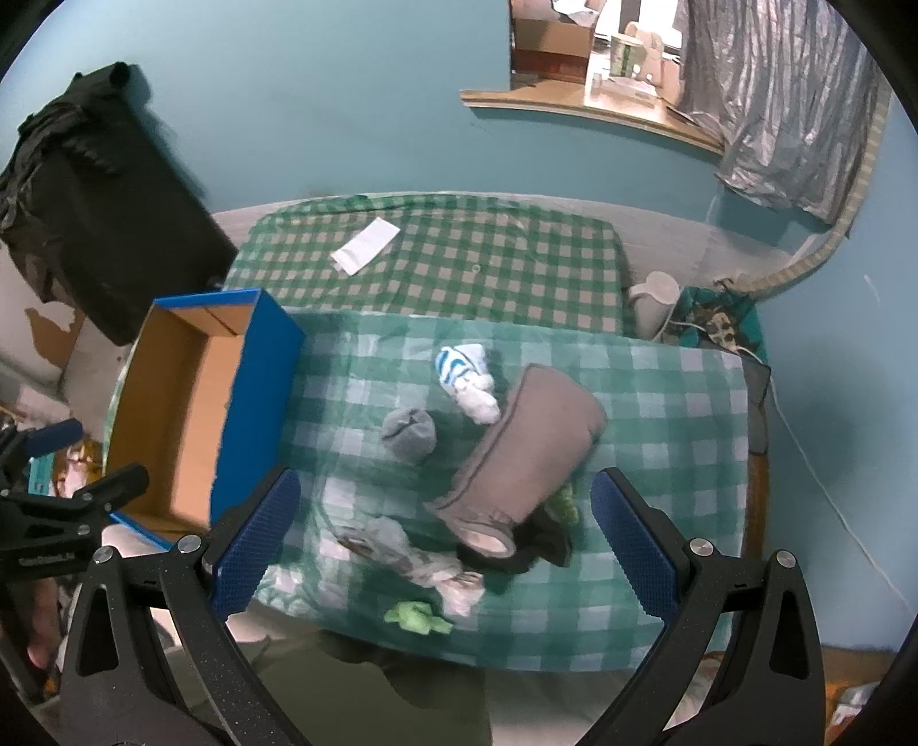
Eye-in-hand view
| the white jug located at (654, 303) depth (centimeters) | 91.2 |
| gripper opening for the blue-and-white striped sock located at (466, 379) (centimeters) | 5.1 |
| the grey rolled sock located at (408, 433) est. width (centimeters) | 5.7 |
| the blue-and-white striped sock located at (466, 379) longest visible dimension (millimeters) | 85 |
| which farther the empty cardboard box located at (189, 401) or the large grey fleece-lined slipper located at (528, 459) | empty cardboard box |
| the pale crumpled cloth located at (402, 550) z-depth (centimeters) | 29.1 |
